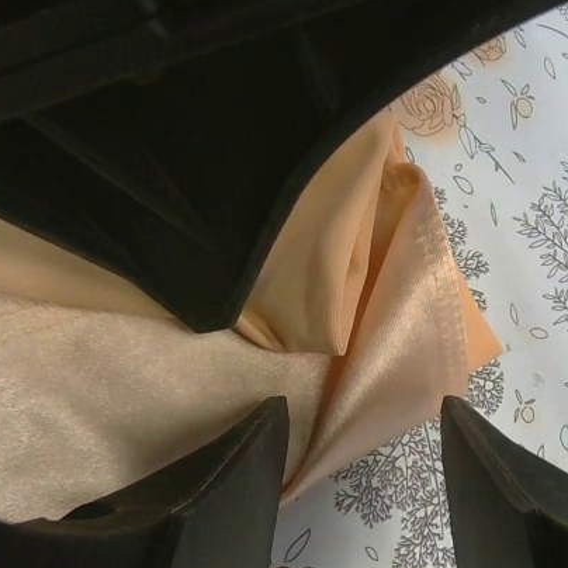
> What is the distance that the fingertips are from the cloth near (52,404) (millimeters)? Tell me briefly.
Right now, the cloth near (52,404) is 79 mm from the gripper tips.
